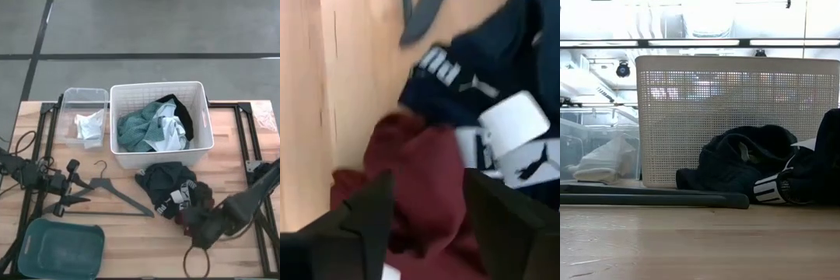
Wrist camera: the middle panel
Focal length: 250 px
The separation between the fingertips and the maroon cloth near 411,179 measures 30 millimetres.
